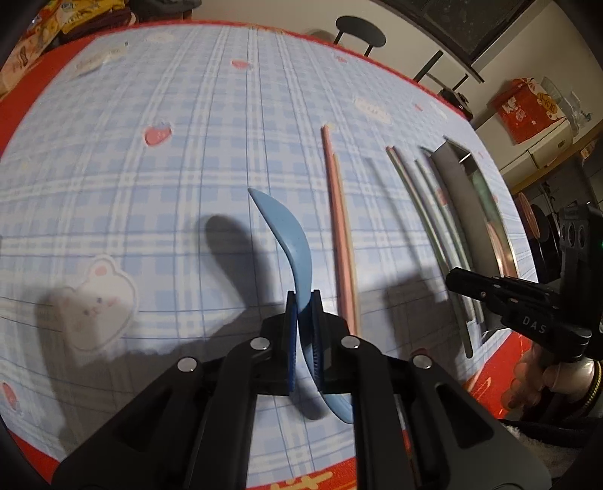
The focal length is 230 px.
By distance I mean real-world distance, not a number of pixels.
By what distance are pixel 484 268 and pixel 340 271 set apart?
0.215m

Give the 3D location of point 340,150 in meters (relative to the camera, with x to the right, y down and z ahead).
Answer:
(0.038, -0.091, 0.217)

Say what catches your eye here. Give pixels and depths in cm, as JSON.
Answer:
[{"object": "checked tablecloth", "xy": [151, 211], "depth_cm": 13.0}, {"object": "blue spoon", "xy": [292, 241], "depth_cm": 11.4}]

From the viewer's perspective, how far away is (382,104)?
0.305 m

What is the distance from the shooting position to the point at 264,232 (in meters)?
0.155

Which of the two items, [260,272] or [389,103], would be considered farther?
[389,103]

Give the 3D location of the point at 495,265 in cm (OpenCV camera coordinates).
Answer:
(23.6, 2.9, 21.0)

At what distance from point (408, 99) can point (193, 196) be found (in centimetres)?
45.4

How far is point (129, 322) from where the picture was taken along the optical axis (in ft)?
0.334

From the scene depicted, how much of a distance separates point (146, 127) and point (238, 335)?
18.2 centimetres

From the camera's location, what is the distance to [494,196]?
385mm

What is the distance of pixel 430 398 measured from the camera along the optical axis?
0.046 meters

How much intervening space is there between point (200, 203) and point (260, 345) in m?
0.110

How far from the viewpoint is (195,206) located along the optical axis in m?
0.143

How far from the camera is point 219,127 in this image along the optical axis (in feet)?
0.572

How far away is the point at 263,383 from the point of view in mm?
62

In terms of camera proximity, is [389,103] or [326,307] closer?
[326,307]

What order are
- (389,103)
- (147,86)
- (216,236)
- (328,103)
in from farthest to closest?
(389,103) > (328,103) > (147,86) > (216,236)
